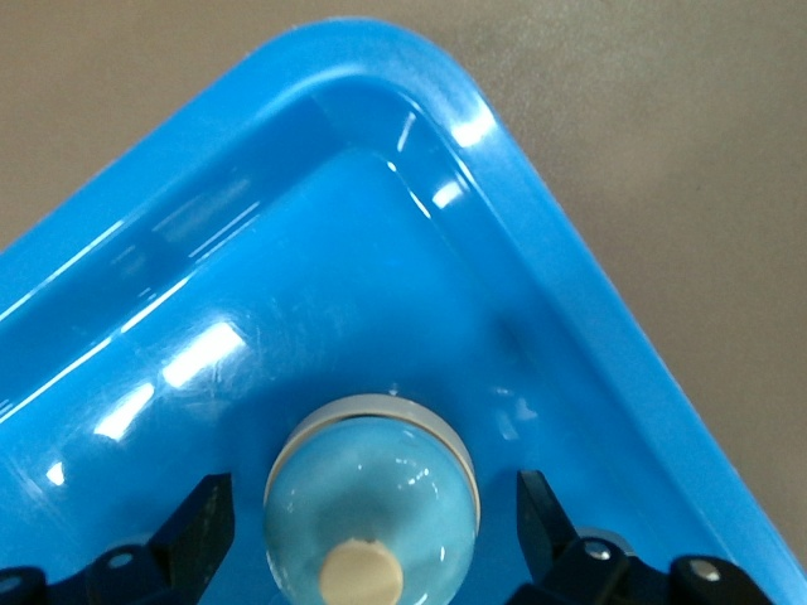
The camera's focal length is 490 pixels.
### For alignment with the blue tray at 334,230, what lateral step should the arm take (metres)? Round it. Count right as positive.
-0.01

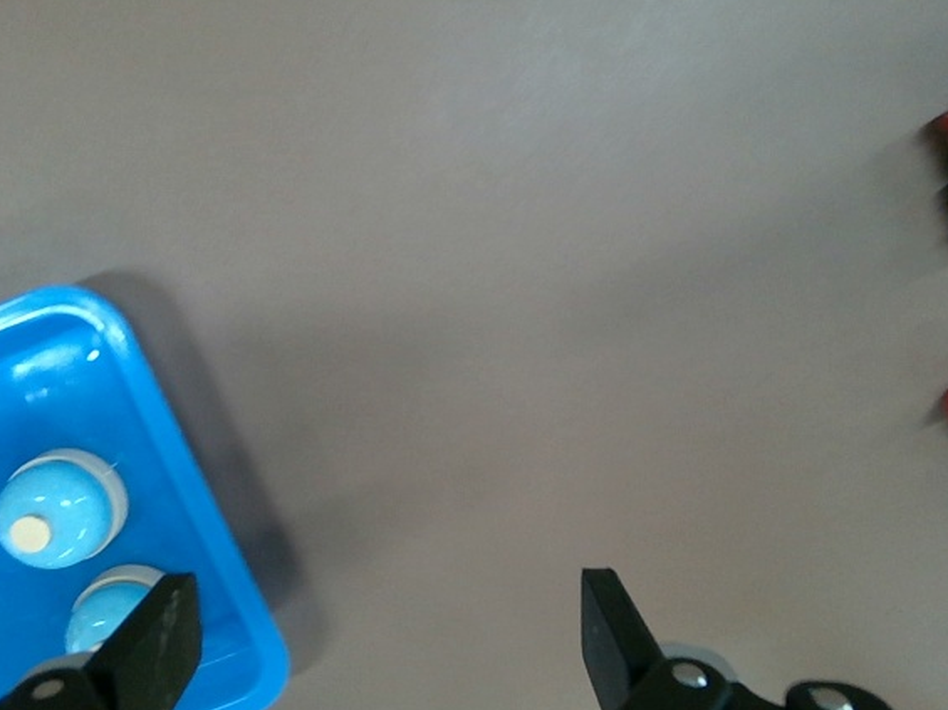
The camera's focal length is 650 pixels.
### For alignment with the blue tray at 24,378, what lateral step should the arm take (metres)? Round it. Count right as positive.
-0.22

